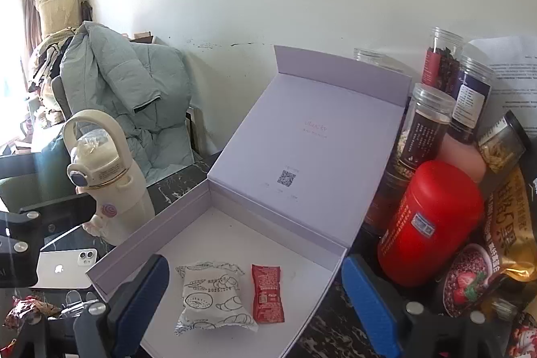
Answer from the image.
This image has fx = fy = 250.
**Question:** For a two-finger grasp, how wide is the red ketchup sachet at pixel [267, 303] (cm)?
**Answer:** Approximately 3.1 cm.

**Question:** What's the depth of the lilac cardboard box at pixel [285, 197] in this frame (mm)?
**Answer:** It's about 317 mm away.

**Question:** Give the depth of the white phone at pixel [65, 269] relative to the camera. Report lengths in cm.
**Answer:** Around 28.2 cm.

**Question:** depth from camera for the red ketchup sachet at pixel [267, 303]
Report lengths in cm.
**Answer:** Approximately 27.1 cm.

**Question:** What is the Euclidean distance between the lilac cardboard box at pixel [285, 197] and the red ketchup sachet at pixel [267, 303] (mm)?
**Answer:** Straight line: 134 mm.

